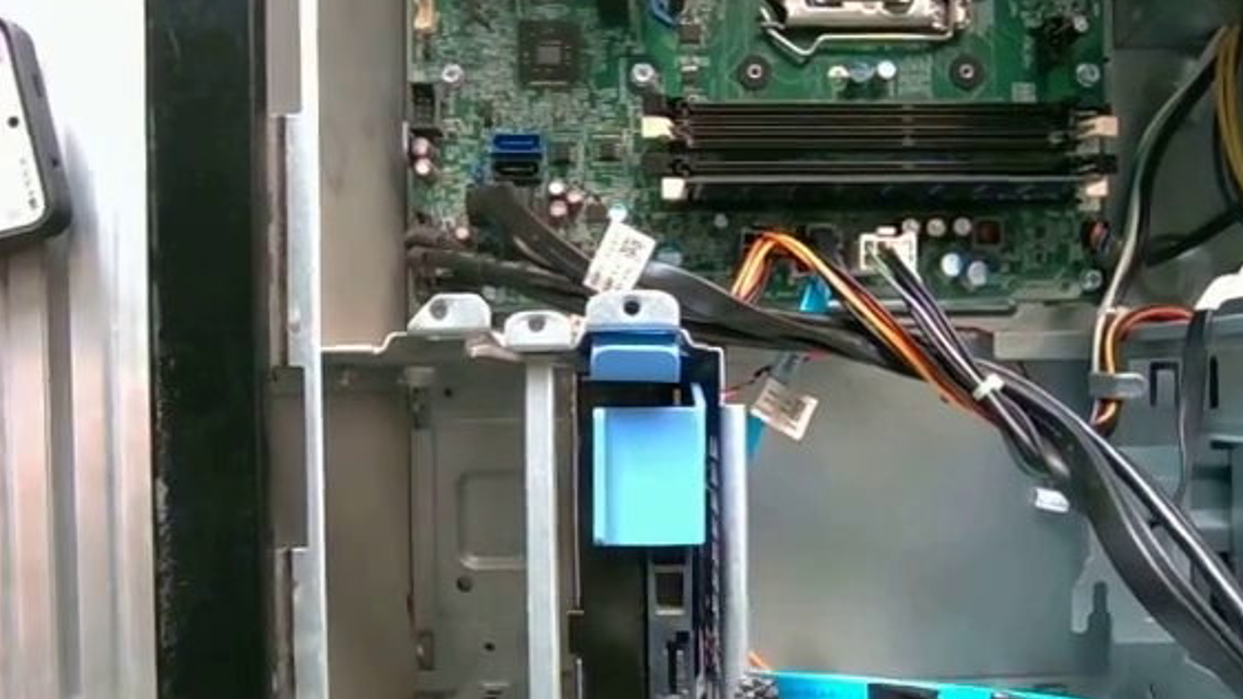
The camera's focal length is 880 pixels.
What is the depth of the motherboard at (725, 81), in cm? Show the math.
True size ≈ 24.2 cm
Edge pixels: (410, 81), (1102, 81)
Size in the image = 1102 − 410 = 692 px
Distance = focal length × true size / size in the image = 880 × 24.2 / 692 = 30.8 cm
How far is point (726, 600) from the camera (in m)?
0.176
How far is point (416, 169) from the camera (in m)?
0.298
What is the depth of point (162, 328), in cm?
14.5
